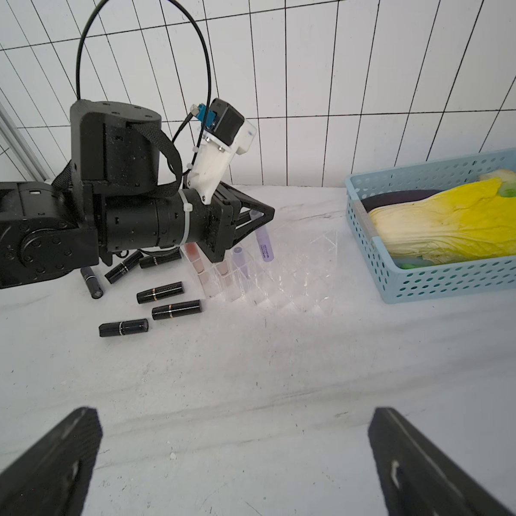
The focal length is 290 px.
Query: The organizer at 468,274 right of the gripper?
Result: Yes.
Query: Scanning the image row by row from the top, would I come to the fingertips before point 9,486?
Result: Yes.
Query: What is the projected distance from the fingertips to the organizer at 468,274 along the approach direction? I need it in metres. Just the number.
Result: 0.272
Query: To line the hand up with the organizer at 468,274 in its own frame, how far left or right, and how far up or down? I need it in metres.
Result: right by 0.308, then down by 0.101
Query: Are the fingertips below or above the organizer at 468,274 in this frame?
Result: Below.
